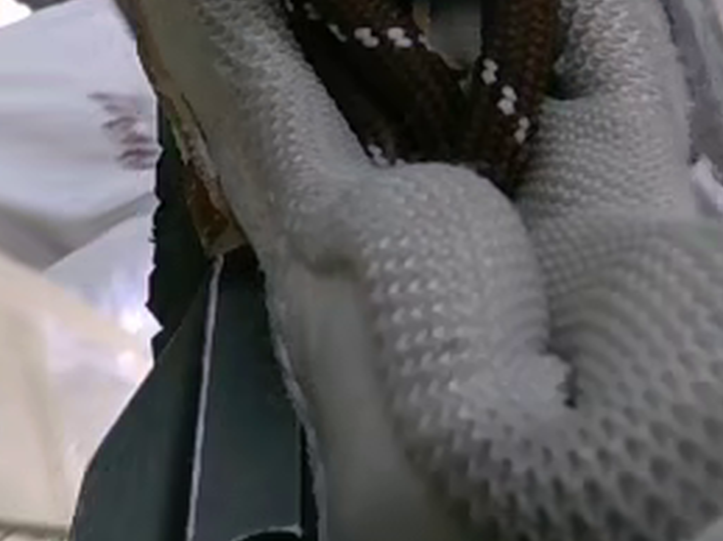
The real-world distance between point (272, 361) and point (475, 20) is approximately 2.6 centimeters.
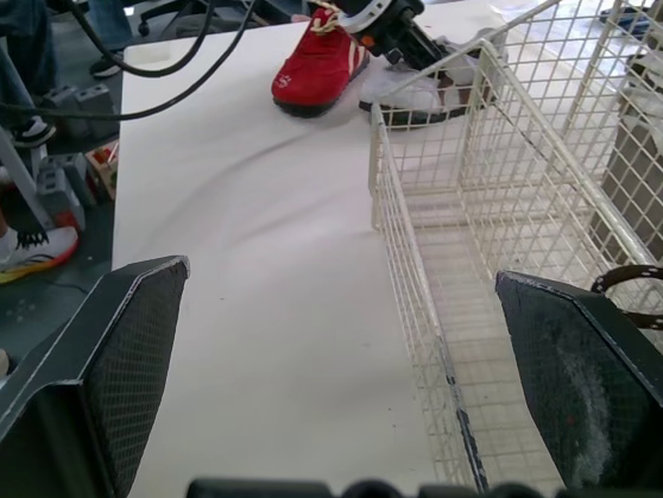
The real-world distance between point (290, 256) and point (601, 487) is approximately 28.0 centimeters.
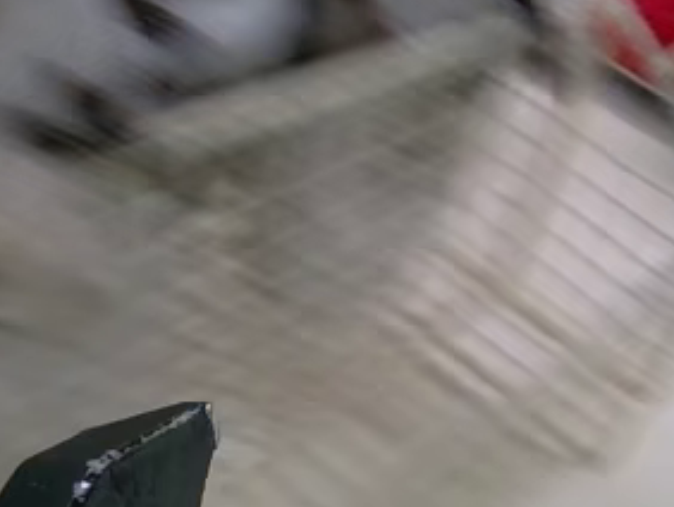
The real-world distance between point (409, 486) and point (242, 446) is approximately 5.2 centimeters.
